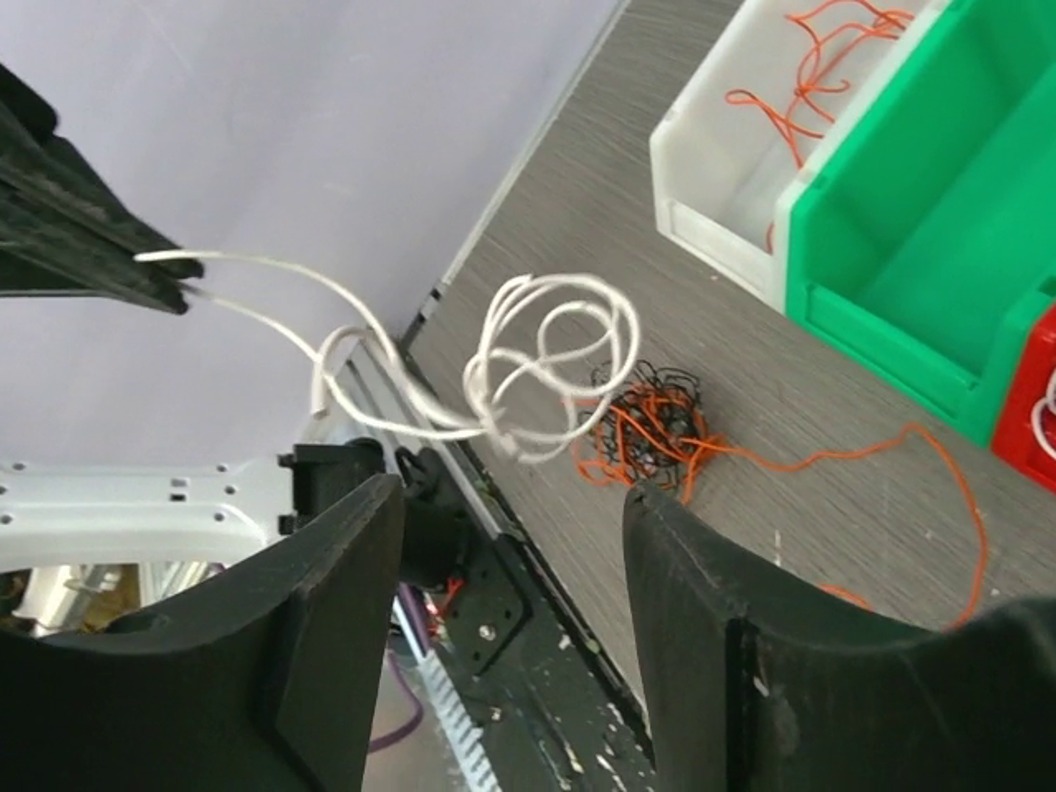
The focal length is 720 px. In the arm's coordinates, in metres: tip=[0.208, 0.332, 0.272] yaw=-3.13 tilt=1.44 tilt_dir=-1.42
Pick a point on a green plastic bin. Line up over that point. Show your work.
Green plastic bin: pixel (1053, 99)
Spot straight below the gripper: (930, 648)
Offset right in the image ≈ 0.122 m
Offset up in the image ≈ 0.235 m
Image right, in the arm's axes = (cos(yaw), sin(yaw)) = (cos(-3.13), sin(-3.13)) = (-1.000, -0.012)
Image up, in the arm's axes = (-sin(yaw), cos(yaw)) = (0.012, -1.000)
Move = offset right × image right + offset up × image up = 0.122 × (-1.000, -0.012) + 0.235 × (0.012, -1.000) = (-0.119, -0.236) m
Goal = tip + move = (0.208, 0.332) + (-0.119, -0.236) = (0.089, 0.096) m
Distance to move = √((-0.119)² + (-0.236)²) = 0.264 m
Lined up before moving (within 0.02 m)? 0.264 ≥ 0.02, so no
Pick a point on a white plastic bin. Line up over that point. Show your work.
White plastic bin: pixel (723, 160)
Spot straight below the gripper: (930, 648)
Offset right in the image ≈ -0.033 m
Offset up in the image ≈ 0.291 m
Image right, in the arm's axes = (cos(yaw), sin(yaw)) = (cos(-3.13), sin(-3.13)) = (-1.000, -0.012)
Image up, in the arm's axes = (-sin(yaw), cos(yaw)) = (0.012, -1.000)
Move = offset right × image right + offset up × image up = -0.033 × (-1.000, -0.012) + 0.291 × (0.012, -1.000) = (0.036, -0.291) m
Goal = tip + move = (0.208, 0.332) + (0.036, -0.291) = (0.244, 0.041) m
Distance to move = √(0.036² + (-0.291)²) = 0.293 m
Lined up before moving (within 0.02 m)? 0.293 ≥ 0.02, so no
